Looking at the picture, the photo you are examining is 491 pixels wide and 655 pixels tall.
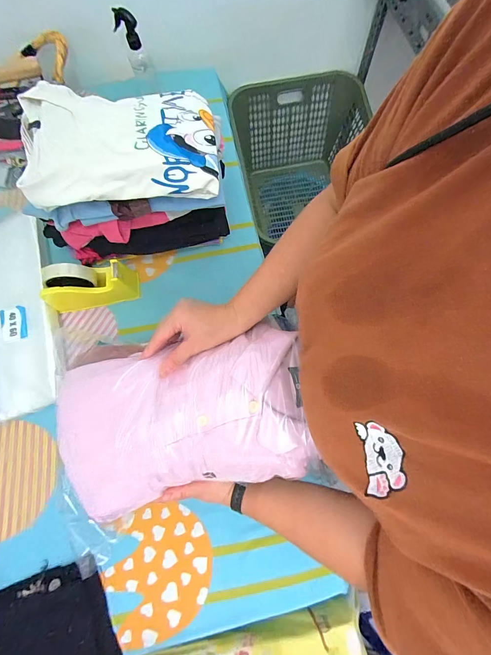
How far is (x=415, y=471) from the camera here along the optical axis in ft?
0.627

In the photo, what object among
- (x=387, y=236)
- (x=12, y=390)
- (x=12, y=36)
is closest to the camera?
(x=387, y=236)

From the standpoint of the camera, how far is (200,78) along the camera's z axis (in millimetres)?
796

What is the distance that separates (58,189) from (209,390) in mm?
380

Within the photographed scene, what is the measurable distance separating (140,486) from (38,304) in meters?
0.414

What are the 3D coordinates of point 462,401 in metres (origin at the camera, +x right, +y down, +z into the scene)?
(0.120, 0.040, 0.164)

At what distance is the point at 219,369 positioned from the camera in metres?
0.371

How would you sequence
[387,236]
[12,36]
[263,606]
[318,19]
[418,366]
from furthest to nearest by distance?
1. [318,19]
2. [12,36]
3. [263,606]
4. [387,236]
5. [418,366]

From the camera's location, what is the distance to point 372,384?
228mm

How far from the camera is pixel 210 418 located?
36.4cm

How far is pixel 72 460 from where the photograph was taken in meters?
0.407

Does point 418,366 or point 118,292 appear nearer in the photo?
point 418,366

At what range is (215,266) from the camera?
2.097 ft

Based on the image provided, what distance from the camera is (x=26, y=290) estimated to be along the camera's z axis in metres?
0.609

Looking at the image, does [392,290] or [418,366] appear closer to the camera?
[418,366]

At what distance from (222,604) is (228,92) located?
3.951ft

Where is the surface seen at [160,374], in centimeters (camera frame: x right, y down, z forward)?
(-10.2, 5.6, 37.7)

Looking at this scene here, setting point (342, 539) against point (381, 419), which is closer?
point (381, 419)

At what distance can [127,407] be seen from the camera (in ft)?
1.243

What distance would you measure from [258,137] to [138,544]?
3.825ft

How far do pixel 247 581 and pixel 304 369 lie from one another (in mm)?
398

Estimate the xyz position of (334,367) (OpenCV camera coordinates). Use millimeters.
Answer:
(80, 35, 269)

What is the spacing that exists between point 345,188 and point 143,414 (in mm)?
351
